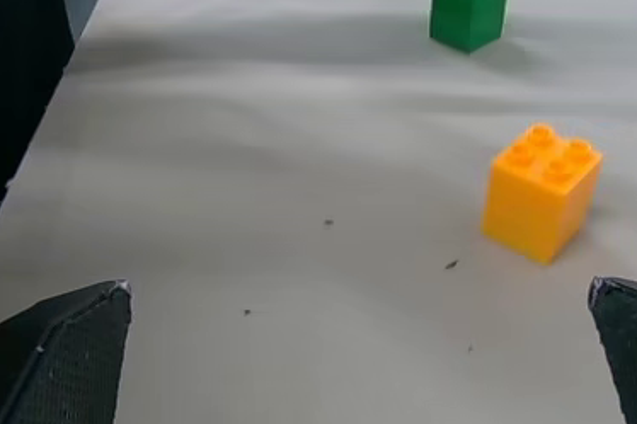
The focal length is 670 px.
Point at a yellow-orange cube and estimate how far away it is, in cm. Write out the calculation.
Location: (542, 181)
Endpoints: (516, 249), (560, 136)
Apparent span = sqrt((560 - 516)^2 + (249 - 136)^2) = 121 px
Physical span: about 4.5 cm
Depth = focal length * physical span / apparent span = 670 * 4.5 / 121 = 24.9 cm
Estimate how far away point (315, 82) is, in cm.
35.7
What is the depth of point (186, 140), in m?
0.324
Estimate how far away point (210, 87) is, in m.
0.360
